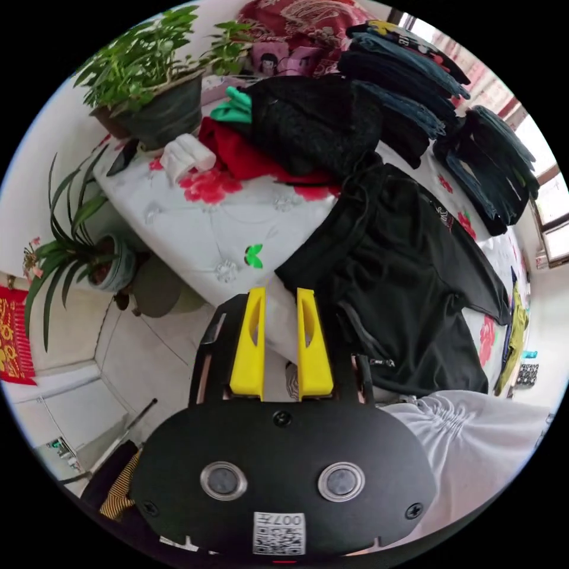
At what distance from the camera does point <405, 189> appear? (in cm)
27.4 cm
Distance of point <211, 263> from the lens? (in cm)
24.2 cm
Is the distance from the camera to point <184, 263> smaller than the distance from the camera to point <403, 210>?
Yep
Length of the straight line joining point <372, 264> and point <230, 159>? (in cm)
30.3 cm
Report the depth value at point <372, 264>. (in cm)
22.9 cm
